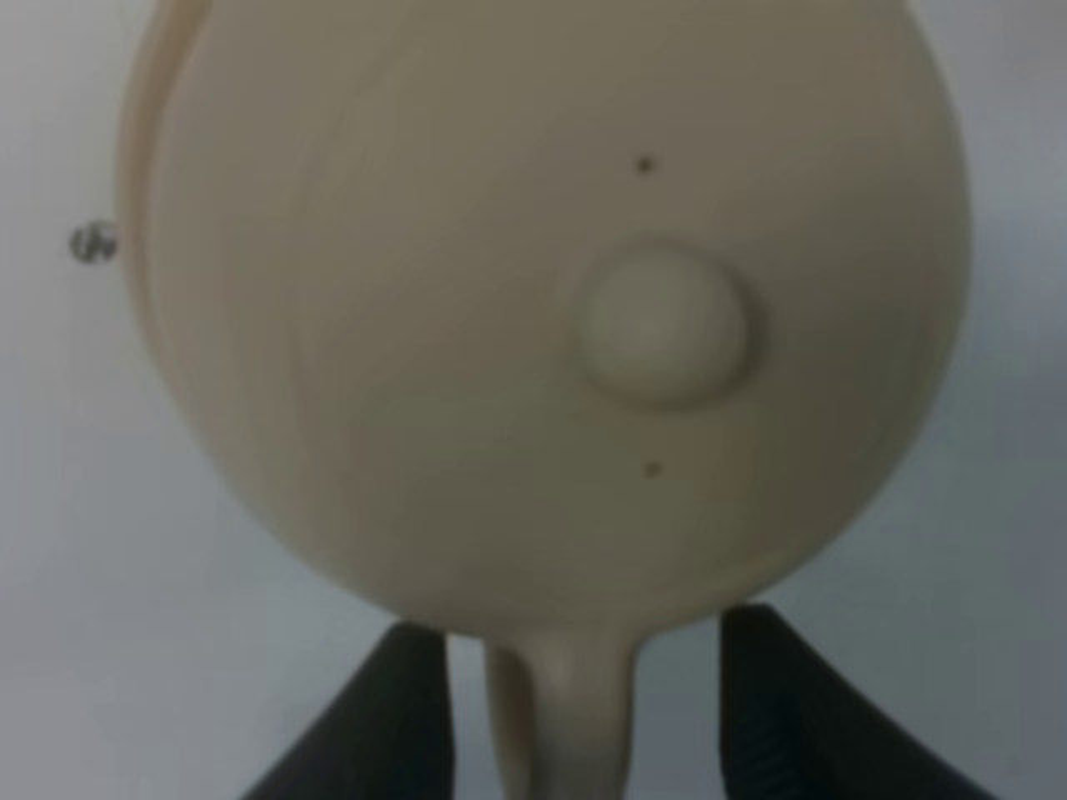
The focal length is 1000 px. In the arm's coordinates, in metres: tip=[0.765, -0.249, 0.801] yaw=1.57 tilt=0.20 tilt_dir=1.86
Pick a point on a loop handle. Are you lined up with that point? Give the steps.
Loop handle: pixel (559, 715)
Spot straight below the gripper: (569, 663)
Gap right in the picture ≈ -0.005 m
Gap up in the picture ≈ 0.008 m (as if seen from straight overhead; perspective puts the point's pixel below the landing spot)
Picture right, in the arm's axes = (cos(yaw), sin(yaw)) = (cos(1.57), sin(1.57)) = (0.001, 1.000)
Picture up, in the arm's axes = (-sin(yaw), cos(yaw)) = (-1.000, 0.001)
Move = gap right × picture right + gap up × picture up = -0.005 × (0.001, 1.000) + 0.008 × (-1.000, 0.001) = (-0.008, -0.005) m
Target = tip + move = (0.765, -0.249) + (-0.008, -0.005) = (0.757, -0.254) m
Length of the move = √((-0.008)² + (-0.005)²) = 0.009 m
Lined up (within 0.02 m)? 0.009 < 0.02, so yes
